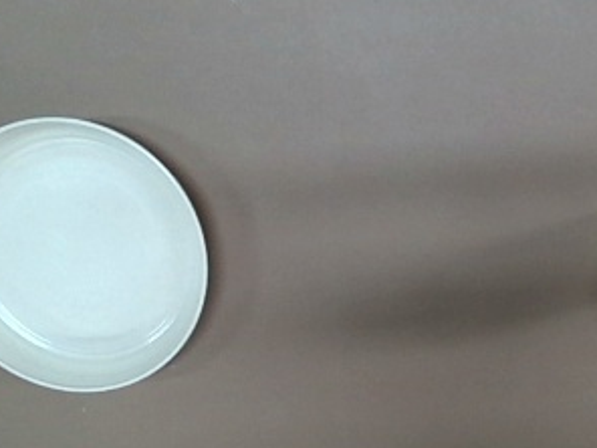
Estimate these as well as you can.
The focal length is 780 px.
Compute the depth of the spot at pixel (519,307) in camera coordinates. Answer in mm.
546 mm
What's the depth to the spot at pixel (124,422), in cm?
61.8 cm
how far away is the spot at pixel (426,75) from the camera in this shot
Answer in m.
0.521 m
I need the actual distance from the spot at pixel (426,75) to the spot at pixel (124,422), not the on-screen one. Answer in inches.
13.7 in
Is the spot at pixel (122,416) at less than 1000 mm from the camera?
yes
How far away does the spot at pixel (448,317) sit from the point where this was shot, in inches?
21.9 in
